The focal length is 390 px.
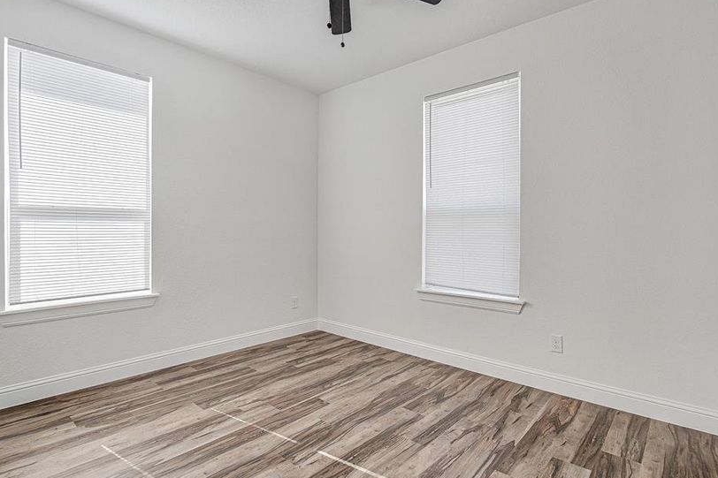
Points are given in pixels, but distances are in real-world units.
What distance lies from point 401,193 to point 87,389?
2.86 m

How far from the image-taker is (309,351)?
3697 mm

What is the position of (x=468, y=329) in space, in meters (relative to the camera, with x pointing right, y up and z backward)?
(0.90, -0.74, -3.20)

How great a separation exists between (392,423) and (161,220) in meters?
2.35

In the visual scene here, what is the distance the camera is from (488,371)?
306 centimetres

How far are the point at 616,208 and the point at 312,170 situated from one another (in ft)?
9.67

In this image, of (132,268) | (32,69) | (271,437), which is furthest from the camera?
(132,268)

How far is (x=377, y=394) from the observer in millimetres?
2728

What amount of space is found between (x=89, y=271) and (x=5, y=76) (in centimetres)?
133

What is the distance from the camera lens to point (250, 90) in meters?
3.81

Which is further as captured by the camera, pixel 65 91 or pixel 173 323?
pixel 173 323

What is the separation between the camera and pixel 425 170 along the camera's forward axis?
3.51 m

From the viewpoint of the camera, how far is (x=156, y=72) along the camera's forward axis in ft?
10.4

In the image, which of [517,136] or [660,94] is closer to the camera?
[660,94]

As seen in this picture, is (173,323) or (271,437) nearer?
(271,437)

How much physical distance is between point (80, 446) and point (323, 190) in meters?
3.02

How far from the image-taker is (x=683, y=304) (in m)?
2.26

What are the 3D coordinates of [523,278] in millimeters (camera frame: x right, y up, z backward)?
(1219, -295, -2891)

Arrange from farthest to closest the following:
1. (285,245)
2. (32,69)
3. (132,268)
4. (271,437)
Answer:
1. (285,245)
2. (132,268)
3. (32,69)
4. (271,437)

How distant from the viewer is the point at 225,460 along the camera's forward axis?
1.96 meters

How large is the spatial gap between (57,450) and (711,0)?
14.1ft

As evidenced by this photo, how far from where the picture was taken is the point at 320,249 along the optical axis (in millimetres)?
4451

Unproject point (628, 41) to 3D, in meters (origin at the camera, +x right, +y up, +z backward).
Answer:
(1.70, 1.25, -2.44)
